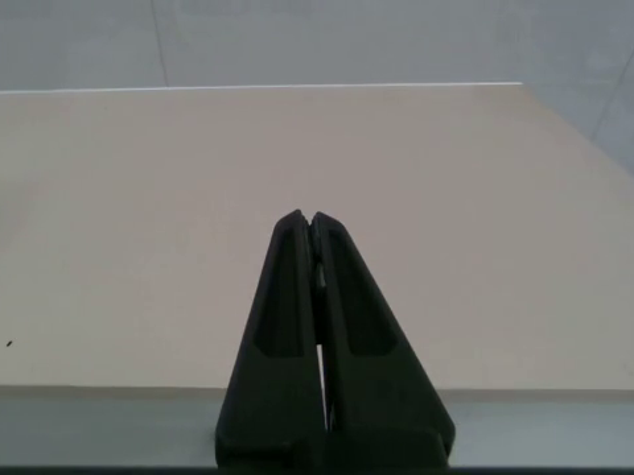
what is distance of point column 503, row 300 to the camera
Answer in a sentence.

Seen from the camera, point column 503, row 300 lies at a depth of 37.9 cm.

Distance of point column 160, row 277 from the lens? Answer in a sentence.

The distance between the lens and point column 160, row 277 is 36.6 cm.

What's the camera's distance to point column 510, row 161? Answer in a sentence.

The distance from the camera to point column 510, row 161 is 53.1 cm.

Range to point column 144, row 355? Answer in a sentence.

The distance between the lens and point column 144, row 355 is 31.3 cm.

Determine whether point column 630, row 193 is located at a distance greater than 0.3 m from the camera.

Yes.

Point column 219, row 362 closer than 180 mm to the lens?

No.

